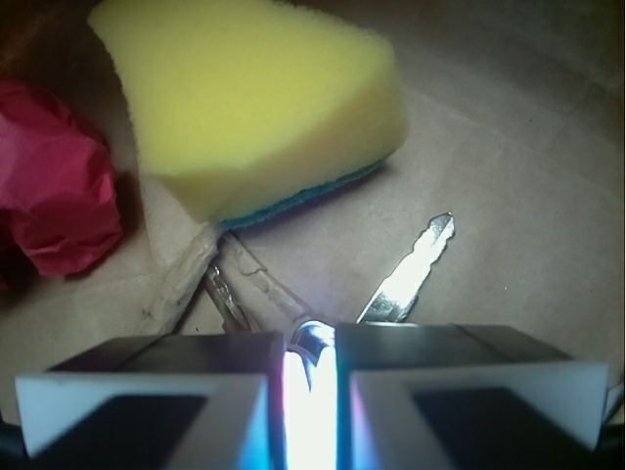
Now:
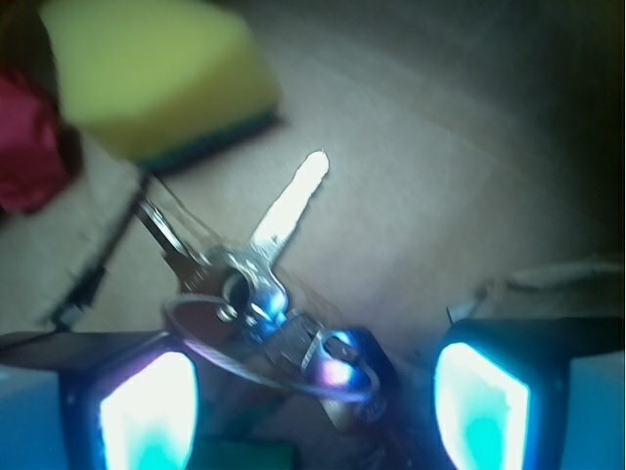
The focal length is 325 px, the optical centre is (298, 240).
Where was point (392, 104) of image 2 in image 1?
[524, 150]
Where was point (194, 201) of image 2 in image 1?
[282, 267]
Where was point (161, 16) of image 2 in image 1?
[275, 38]
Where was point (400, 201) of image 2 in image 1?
[542, 267]
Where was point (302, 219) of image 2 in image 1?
[420, 292]
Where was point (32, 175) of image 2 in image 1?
[82, 235]
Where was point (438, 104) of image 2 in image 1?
[577, 151]
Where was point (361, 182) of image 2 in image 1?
[493, 244]
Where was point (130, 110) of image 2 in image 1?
[238, 161]
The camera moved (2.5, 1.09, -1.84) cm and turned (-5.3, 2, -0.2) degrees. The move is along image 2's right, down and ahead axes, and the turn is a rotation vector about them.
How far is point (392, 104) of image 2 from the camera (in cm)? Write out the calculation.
Same point in image 1: (524, 150)
Lens distortion: too large to triangulate
Estimated depth ≈ 9.3 cm
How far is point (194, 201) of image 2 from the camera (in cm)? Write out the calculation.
Same point in image 1: (282, 267)
Lens distortion: small
With the camera's turn undone = (282, 267) rotated by (5.3, -2, 0.2) degrees = (271, 237)
Parallax in x = 271 - 194 = 77 px
Pixels from centre = 271 - 298 = -27 px
Depth = (focal length * move right - pixels from centre * move ahead) / parallax = (325 * 2.5 - (-27) * (-1.84)) / 77 = (812.5 - 49.68) / 77 = 762.82 / 77 = 9.9 cm
